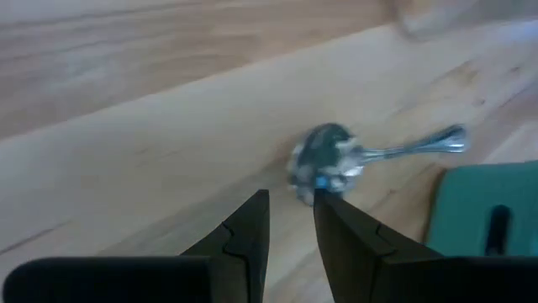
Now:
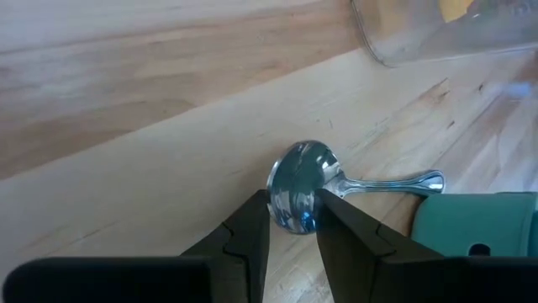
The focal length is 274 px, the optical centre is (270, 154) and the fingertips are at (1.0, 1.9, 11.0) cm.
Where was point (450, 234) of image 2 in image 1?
[474, 197]
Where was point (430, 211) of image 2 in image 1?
[456, 178]
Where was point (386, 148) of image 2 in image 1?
[412, 117]
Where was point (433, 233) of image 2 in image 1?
[458, 197]
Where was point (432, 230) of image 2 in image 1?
[457, 194]
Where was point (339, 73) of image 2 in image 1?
[372, 44]
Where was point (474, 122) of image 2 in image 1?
[507, 103]
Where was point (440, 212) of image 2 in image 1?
[465, 178]
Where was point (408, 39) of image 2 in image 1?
[436, 16]
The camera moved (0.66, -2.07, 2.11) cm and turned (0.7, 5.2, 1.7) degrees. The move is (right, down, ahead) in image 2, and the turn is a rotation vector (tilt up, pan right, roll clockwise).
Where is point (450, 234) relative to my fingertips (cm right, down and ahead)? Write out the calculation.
In image 1: (474, 197)
Lens distortion: small
Corrected for the turn = (474, 197) rotated by (-0.7, -5.2, -1.7) degrees = (439, 192)
Shift in y = 192 − 234 = -42 px
Pixels from centre = 192 − 154 = 38 px
Depth = (focal length × move down − pixels from centre × move ahead) ÷ shift = (274 × (-2.07) − 38 × 2.11) ÷ (-42) = (-567.18 − 80.18) ÷ (-42) = -647.36 ÷ (-42) = 15.4 cm
Right of the camera ≈ 10.3 cm
Down from the camera ≈ 4.6 cm
Offset = (right, down, depth) − fingertips = (10.3, 4.6, 15.4) − (1.0, 1.9, 11.0) = (9.3, 2.7, 4.4) cm
Is that point where the fingertips would close? no
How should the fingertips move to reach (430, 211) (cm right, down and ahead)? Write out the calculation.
In image 1: (456, 178)
Lens distortion: small
Corrected for the turn = (456, 178) rotated by (-0.7, -5.2, -1.7) degrees = (422, 175)
Shift in y = 175 − 211 = -36 px
Pixels from centre = 175 − 154 = 21 px
Depth = (focal length × move down − pixels from centre × move ahead) ÷ shift = (274 × (-2.07) − 21 × 2.11) ÷ (-36) = (-567.18 − 44.31) ÷ (-36) = -611.49 ÷ (-36) = 17.0 cm
Right of the camera ≈ 10.1 cm
Down from the camera ≈ 3.6 cm
Offset = (right, down, depth) − fingertips = (10.1, 3.6, 17.0) − (1.0, 1.9, 11.0) = (9.1, 1.7, 6.0) cm
Is that point where the fingertips would close? no
